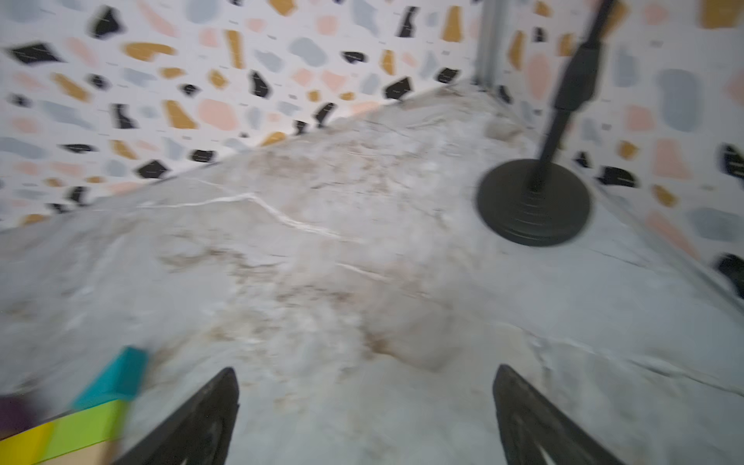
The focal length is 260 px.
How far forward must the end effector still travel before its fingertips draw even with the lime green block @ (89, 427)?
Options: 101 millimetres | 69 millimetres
69 millimetres
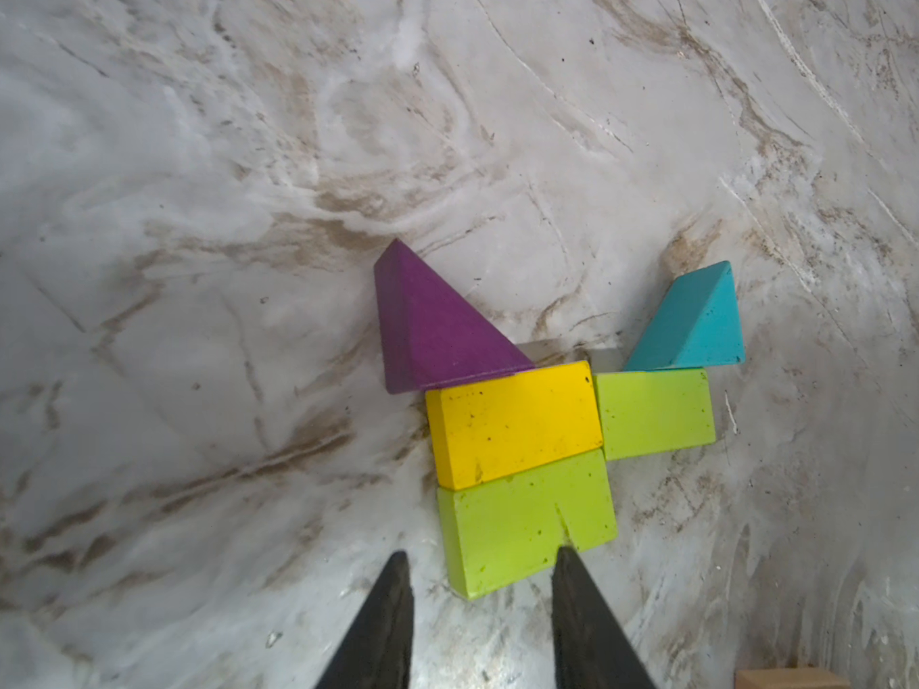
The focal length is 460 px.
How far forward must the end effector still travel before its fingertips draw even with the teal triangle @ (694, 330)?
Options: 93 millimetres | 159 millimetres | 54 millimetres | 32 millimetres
93 millimetres
